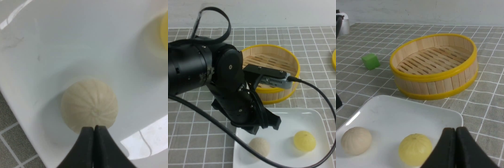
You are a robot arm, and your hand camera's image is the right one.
**To grasp the green cube at (370, 61), what opening width is needed?**
44 mm.

**Say the depth of the green cube at (370, 61).**
631 mm.

